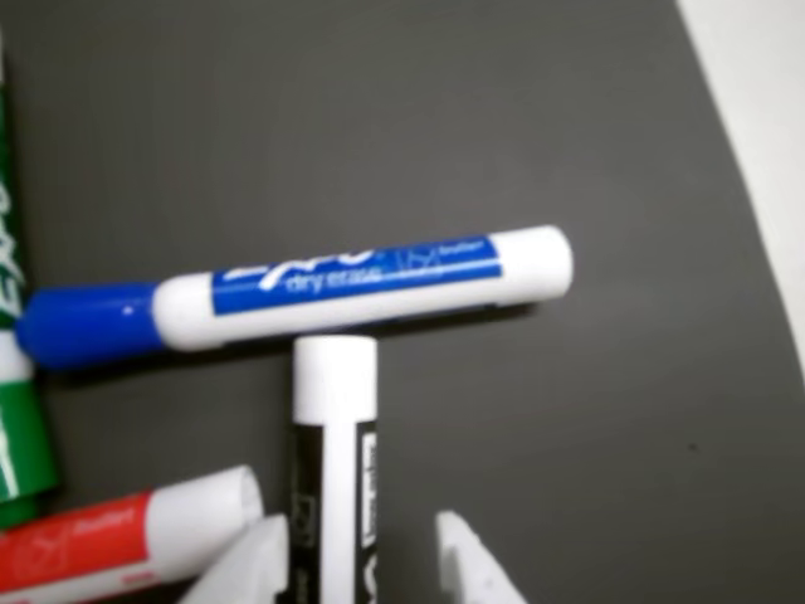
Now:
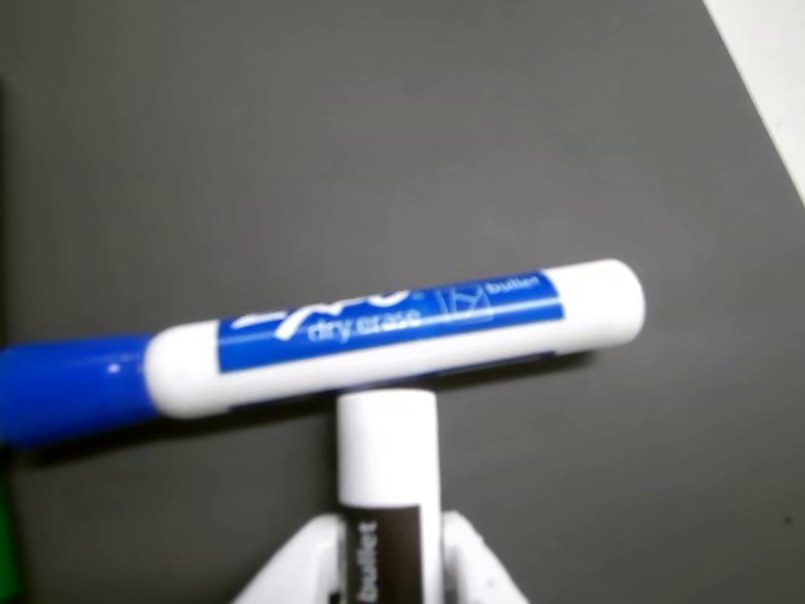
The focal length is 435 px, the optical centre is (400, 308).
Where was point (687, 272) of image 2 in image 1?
[626, 236]
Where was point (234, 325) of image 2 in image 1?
[225, 277]
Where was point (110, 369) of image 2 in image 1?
[124, 311]
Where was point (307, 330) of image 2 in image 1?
[286, 282]
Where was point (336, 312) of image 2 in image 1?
[310, 268]
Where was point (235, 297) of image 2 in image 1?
[227, 250]
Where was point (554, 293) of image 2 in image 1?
[495, 255]
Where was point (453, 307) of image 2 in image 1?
[409, 266]
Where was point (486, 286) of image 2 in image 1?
[438, 248]
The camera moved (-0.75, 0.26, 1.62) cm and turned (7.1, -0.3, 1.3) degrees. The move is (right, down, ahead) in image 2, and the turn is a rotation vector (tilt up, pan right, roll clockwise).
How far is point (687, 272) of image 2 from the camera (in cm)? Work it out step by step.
In image 1: (626, 236)
Lens distortion: small
Corrected for the turn = (626, 236) rotated by (-7.1, 0.3, -1.3) degrees = (625, 285)
Disparity in x = 625 - 687 = -62 px
Pixels from centre = 625 - 400 = 225 px
Depth = (focal length * move right - pixels from centre * move ahead) / disparity = (435 * (-0.75) - 225 * 1.62) / (-62) = (-326.25 - 364.5) / (-62) = -690.75 / (-62) = 11.1 cm
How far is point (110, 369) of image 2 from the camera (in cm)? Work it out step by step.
In image 1: (124, 311)
Lens distortion: small
Corrected for the turn = (124, 311) rotated by (-7.1, 0.3, -1.3) degrees = (125, 371)
Disparity in x = 125 - 110 = 15 px
Pixels from centre = 125 - 400 = -275 px
Depth = (focal length * move right - pixels from centre * move ahead) / disparity = (435 * (-0.75) - (-275) * 1.62) / 15 = (-326.25 - (-445.5)) / 15 = 119.25 / 15 = 8.0 cm
